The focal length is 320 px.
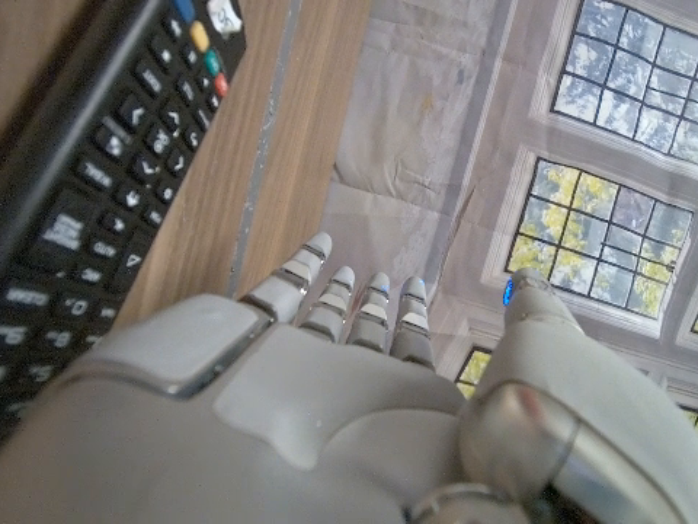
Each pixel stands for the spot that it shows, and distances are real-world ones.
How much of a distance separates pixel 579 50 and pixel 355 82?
33.4 cm

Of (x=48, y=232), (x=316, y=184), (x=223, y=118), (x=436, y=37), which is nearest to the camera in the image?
(x=48, y=232)

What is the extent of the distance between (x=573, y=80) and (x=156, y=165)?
56.3 cm

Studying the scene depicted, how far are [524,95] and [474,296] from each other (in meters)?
0.285

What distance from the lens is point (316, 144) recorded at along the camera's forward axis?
1.228ft

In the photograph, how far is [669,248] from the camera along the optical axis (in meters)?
0.451

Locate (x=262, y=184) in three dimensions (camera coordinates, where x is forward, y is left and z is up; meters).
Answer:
(0.254, 0.063, 0.053)

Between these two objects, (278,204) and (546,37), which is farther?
(546,37)

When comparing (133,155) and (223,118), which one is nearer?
(133,155)

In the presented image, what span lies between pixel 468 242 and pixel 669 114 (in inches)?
14.09

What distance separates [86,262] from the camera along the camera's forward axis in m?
0.099

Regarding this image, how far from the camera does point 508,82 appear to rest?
0.460 m

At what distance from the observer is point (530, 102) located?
0.456 meters

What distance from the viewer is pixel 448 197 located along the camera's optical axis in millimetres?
471

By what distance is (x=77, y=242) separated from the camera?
9.4 centimetres

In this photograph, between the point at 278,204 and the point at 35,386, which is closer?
the point at 35,386

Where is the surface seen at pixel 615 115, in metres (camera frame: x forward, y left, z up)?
(0.446, -0.401, 0.203)

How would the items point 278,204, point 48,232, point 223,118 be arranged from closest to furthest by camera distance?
point 48,232 → point 223,118 → point 278,204

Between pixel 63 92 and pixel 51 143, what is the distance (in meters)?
0.012

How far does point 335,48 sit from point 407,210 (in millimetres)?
212

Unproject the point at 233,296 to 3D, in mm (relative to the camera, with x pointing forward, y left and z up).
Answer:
(248, 83, -24)

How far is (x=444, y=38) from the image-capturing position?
1.563 ft

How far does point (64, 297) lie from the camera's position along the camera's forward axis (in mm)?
95
